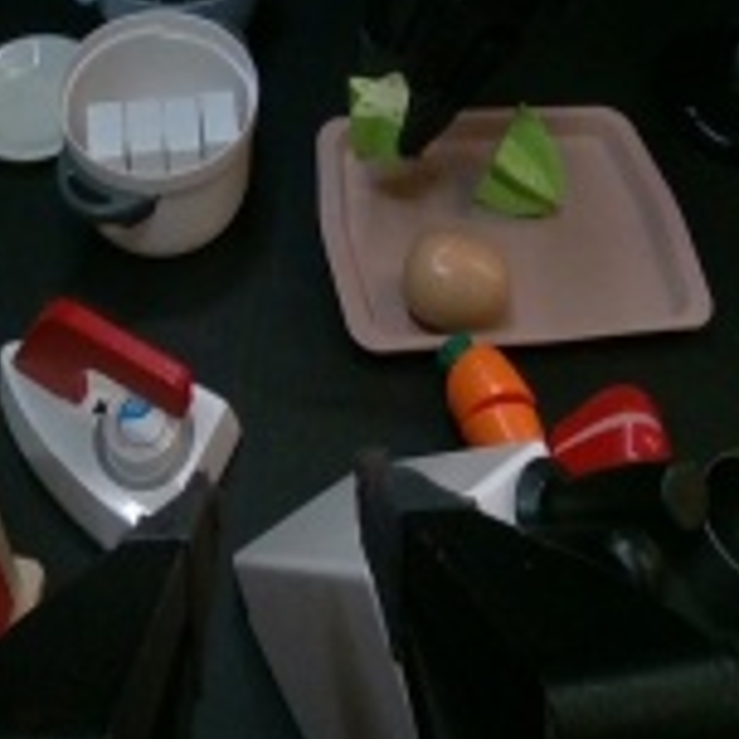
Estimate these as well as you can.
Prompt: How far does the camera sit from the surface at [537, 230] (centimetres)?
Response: I'd estimate 46.0 centimeters.

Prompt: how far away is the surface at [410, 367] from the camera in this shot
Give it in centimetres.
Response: The camera is 40.5 centimeters from the surface at [410, 367].

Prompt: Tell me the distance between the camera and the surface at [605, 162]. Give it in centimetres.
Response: The camera is 49.4 centimeters from the surface at [605, 162].

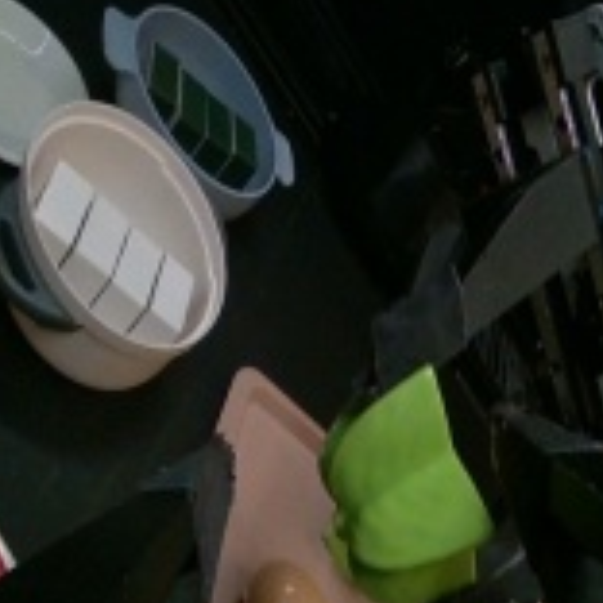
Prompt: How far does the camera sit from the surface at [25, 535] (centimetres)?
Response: I'd estimate 27.4 centimeters.

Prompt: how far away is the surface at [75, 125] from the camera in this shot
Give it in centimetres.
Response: The camera is 31.5 centimeters from the surface at [75, 125].

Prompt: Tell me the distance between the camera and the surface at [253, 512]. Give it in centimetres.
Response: The camera is 36.1 centimeters from the surface at [253, 512].

